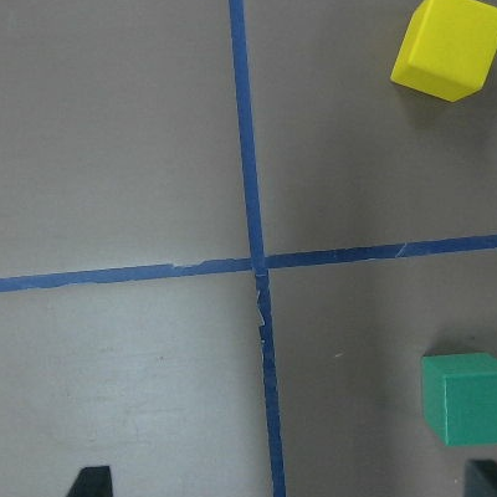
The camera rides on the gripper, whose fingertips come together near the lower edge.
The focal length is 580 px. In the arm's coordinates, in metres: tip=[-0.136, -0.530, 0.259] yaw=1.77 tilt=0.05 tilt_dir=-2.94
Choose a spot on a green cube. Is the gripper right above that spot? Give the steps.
Green cube: at (474, 398)
Where the gripper would land: (259, 324)
Gap right in the image ≈ 0.138 m
Gap up in the image ≈ -0.042 m
Image right, in the arm's axes = (cos(yaw), sin(yaw)) = (cos(1.77), sin(1.77)) = (-0.198, 0.980)
Image up, in the arm's axes = (-sin(yaw), cos(yaw)) = (-0.980, -0.198)
Move = gap right × image right + gap up × image up = 0.138 × (-0.198, 0.980) + (-0.042) × (-0.980, -0.198) = (0.014, 0.144) m
Target = tip + move = (-0.136, -0.530) + (0.014, 0.144) = (-0.122, -0.386) m
Length of the move = √(0.014² + 0.144²) = 0.145 m
Lined up (within 0.02 m)? 0.145 ≥ 0.02, so no
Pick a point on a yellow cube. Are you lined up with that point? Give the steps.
Yellow cube: at (450, 42)
Where the gripper would land: (259, 324)
Gap right in the image ≈ 0.118 m
Gap up in the image ≈ 0.181 m
Image right, in the arm's axes = (cos(yaw), sin(yaw)) = (cos(1.77), sin(1.77)) = (-0.198, 0.980)
Image up, in the arm's axes = (-sin(yaw), cos(yaw)) = (-0.980, -0.198)
Move = gap right × image right + gap up × image up = 0.118 × (-0.198, 0.980) + 0.181 × (-0.980, -0.198) = (-0.201, 0.080) m
Target = tip + move = (-0.136, -0.530) + (-0.201, 0.080) = (-0.337, -0.450) m
Length of the move = √((-0.201)² + 0.080²) = 0.216 m
Lined up (within 0.02 m)? 0.216 ≥ 0.02, so no
